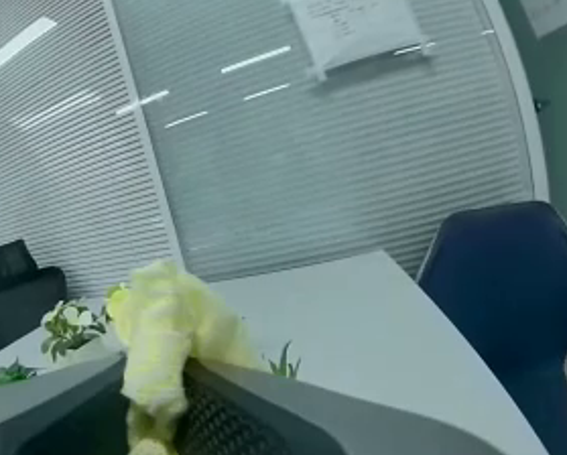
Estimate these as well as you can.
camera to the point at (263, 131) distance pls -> I'd say 0.867 m.
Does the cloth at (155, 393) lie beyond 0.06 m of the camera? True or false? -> True.
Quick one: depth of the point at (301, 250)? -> I'd say 0.927 m.
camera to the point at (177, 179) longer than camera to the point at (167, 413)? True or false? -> True.
